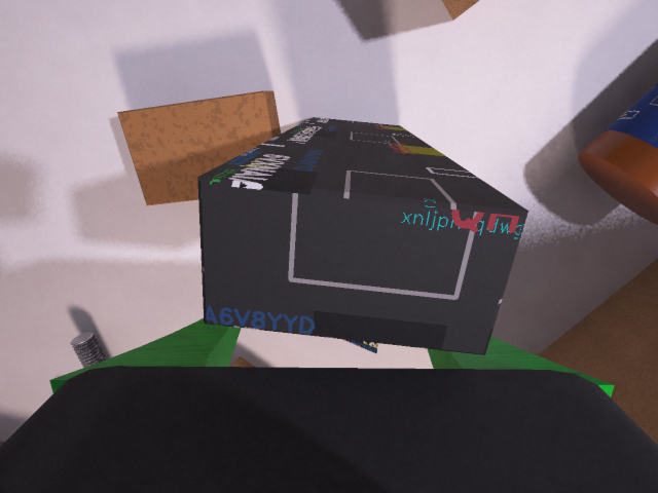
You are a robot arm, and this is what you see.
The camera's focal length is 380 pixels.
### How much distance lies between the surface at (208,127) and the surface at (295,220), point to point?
Approx. 16.9 cm.

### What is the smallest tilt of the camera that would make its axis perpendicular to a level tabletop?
Approx. 22°.

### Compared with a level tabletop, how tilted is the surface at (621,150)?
Approx. 64°.

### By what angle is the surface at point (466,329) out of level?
Approx. 0°.

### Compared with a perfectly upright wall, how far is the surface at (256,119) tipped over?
Approx. 90°.

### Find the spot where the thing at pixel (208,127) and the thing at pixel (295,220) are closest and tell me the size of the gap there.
Approx. 1.5 cm.

